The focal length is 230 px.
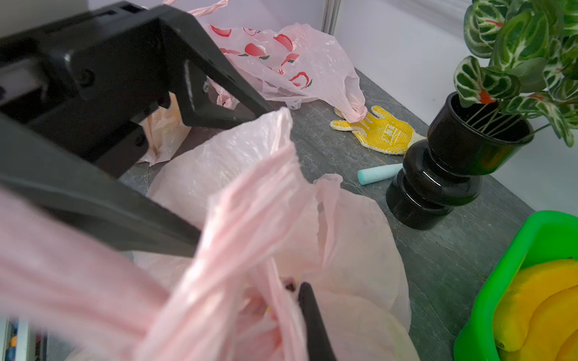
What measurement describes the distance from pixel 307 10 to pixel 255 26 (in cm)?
17.2

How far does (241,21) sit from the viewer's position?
584 mm

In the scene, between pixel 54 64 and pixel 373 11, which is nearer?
pixel 54 64

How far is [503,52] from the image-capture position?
0.193m

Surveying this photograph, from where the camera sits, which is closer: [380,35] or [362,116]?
[362,116]

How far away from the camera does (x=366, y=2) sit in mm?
585

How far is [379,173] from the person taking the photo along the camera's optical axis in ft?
1.329

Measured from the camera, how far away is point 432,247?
1.157ft

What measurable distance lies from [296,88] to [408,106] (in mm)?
306

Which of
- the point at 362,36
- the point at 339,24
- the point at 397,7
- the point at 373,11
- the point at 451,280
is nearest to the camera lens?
the point at 451,280

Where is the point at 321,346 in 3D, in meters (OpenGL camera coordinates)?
(0.009, -0.043, -0.065)

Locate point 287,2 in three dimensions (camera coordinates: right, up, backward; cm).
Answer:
(-0.4, 46.0, -60.9)

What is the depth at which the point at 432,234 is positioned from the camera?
1.203 ft

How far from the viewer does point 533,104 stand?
17.4 centimetres

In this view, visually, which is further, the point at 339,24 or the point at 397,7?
the point at 339,24

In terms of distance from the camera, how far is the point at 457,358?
25.8 cm

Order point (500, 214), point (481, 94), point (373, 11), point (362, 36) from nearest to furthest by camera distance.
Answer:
point (481, 94), point (500, 214), point (373, 11), point (362, 36)

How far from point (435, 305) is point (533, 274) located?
127 millimetres

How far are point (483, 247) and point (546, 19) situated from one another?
0.309 m

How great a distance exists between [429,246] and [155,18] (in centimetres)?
40.9

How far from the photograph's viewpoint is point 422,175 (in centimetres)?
30.7

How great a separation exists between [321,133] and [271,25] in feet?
1.225

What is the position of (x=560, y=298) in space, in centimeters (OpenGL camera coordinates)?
(33.1, -13.4, -28.0)
